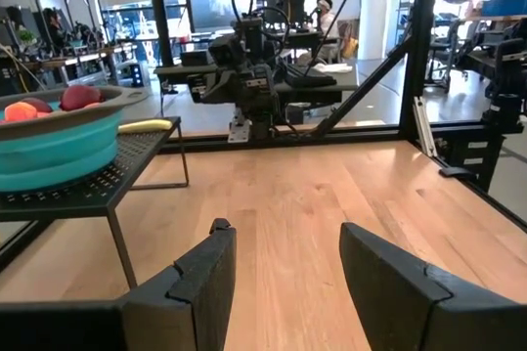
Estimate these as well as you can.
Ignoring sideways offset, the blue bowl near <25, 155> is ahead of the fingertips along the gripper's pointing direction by 17.6 cm.
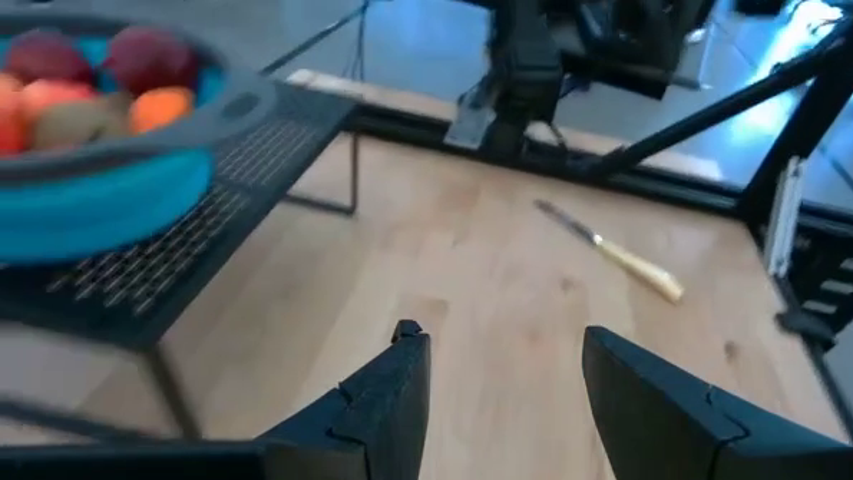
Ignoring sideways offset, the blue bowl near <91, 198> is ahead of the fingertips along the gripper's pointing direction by 11.0 cm.
